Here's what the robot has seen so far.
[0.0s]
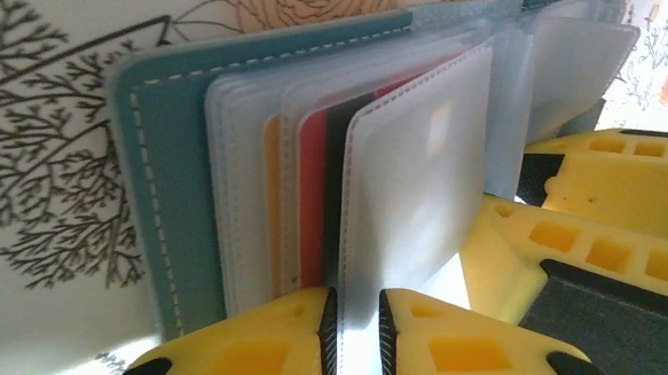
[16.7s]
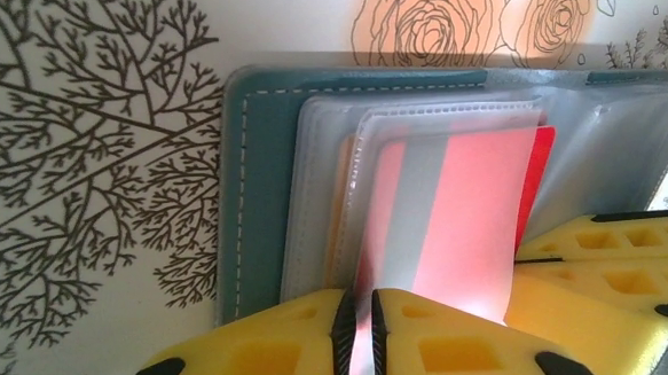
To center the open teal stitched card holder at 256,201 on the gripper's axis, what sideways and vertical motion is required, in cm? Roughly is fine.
2 centimeters to the left / 3 centimeters up.
